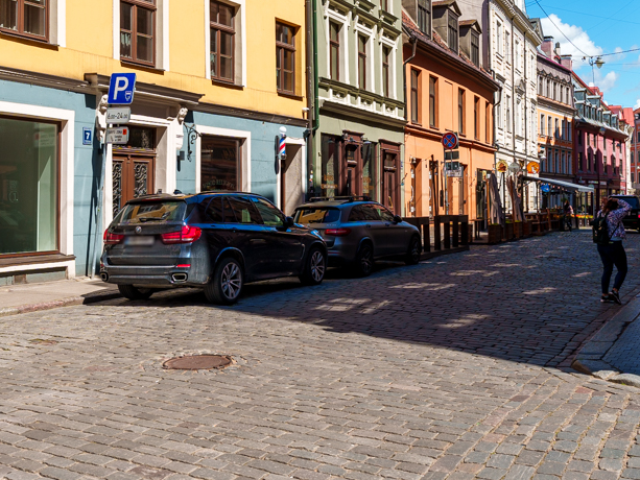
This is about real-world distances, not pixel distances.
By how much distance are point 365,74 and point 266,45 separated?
7210mm

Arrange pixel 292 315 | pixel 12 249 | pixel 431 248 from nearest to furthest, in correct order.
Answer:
pixel 292 315 → pixel 12 249 → pixel 431 248

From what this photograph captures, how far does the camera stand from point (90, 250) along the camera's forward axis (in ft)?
55.2

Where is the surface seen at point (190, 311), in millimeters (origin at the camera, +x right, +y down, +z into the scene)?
(-1849, 993, 12147)

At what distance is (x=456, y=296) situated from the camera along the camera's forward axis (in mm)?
13891

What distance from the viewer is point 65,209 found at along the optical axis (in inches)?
640

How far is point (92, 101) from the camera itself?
16743mm

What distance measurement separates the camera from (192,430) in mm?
5902

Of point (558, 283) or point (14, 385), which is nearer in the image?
point (14, 385)

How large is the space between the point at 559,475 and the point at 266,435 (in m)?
1.92

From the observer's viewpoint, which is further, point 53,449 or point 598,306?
point 598,306

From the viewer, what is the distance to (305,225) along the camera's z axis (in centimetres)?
1744

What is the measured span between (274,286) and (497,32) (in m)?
33.5

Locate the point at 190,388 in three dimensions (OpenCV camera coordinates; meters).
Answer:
(-1.08, 1.23, 7.18)

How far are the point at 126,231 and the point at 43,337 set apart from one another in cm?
321

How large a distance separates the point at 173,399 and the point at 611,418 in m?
3.36

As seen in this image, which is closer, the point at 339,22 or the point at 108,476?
the point at 108,476

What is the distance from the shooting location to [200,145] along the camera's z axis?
788 inches

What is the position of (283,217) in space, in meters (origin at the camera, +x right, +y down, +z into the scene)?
(-0.65, -0.43, 15.05)

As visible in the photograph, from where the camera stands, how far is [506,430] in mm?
5962

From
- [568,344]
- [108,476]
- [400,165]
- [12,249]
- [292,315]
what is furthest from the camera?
[400,165]

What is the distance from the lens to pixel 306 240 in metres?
15.6

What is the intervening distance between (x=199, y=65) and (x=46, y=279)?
667 centimetres
